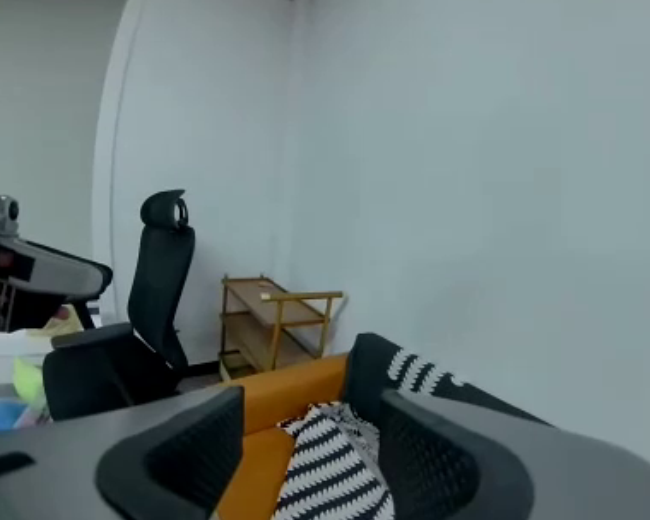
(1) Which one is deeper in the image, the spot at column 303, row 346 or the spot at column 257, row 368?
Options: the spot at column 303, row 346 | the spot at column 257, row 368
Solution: the spot at column 303, row 346
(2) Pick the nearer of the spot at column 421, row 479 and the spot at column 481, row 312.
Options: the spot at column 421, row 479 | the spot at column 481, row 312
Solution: the spot at column 421, row 479
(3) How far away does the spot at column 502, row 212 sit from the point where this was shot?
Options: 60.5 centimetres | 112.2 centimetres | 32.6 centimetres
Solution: 60.5 centimetres
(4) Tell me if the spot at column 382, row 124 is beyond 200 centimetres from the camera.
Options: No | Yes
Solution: No
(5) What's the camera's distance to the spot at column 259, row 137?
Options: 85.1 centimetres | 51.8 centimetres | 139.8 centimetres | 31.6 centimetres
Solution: 139.8 centimetres
